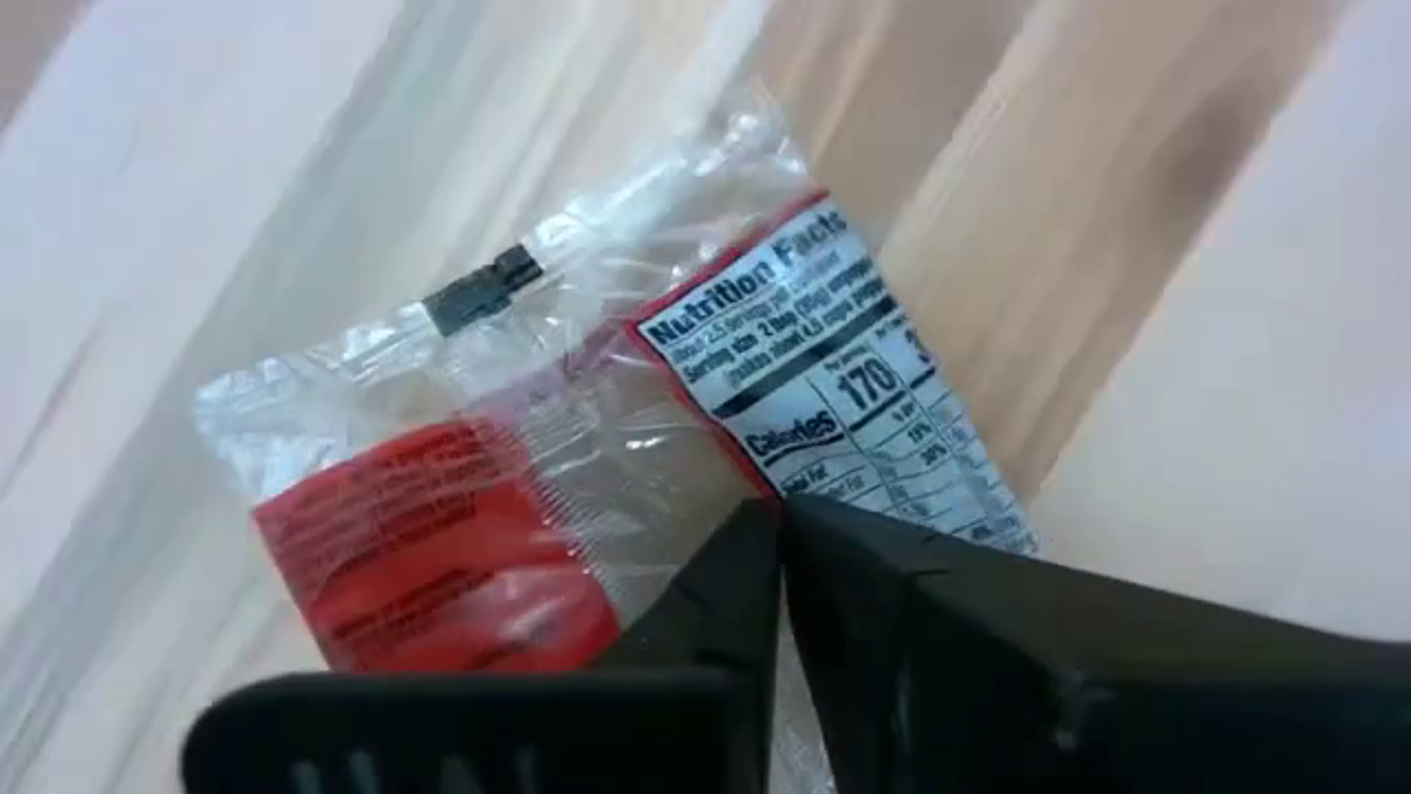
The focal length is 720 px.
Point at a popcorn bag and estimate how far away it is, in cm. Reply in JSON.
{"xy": [497, 453], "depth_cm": 10.9}
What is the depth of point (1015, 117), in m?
0.114
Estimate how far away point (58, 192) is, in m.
0.110
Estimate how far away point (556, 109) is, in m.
0.112
